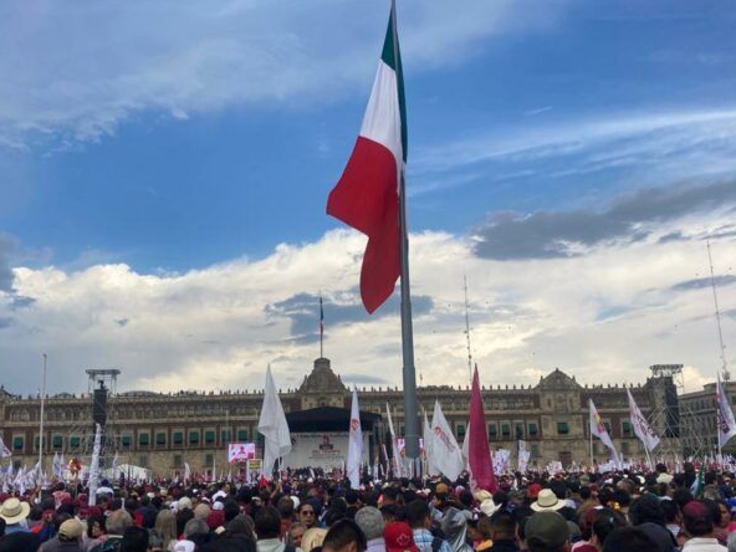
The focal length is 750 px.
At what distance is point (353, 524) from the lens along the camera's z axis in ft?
15.4

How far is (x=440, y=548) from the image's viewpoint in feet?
22.2

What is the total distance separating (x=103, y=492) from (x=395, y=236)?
973 cm

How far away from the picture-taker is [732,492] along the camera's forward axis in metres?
12.7

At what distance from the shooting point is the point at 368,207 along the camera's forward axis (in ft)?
41.6

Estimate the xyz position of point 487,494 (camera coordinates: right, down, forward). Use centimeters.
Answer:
(179, 327, 1130)

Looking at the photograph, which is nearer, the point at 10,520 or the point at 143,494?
the point at 10,520

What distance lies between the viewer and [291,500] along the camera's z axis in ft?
29.4

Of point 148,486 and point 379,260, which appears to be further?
point 148,486

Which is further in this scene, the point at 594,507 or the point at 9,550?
the point at 594,507

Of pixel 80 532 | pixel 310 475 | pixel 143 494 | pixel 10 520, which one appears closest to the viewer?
pixel 80 532

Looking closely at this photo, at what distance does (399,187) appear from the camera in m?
12.7

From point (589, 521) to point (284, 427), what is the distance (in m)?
11.4

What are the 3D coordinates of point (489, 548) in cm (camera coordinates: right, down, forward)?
(100, 226, 625)

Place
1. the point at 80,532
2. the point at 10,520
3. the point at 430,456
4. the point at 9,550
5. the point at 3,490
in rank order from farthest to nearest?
the point at 3,490, the point at 430,456, the point at 10,520, the point at 80,532, the point at 9,550

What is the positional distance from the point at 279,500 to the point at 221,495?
13.8 feet

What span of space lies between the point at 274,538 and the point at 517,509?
288 centimetres

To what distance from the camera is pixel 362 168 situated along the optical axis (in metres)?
12.8

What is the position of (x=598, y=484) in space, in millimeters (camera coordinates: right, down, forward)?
(4190, 3788, 13785)

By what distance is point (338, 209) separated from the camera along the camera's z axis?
12606mm

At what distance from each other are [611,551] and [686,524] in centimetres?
305

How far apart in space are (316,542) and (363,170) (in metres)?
7.33

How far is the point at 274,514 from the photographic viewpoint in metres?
6.08
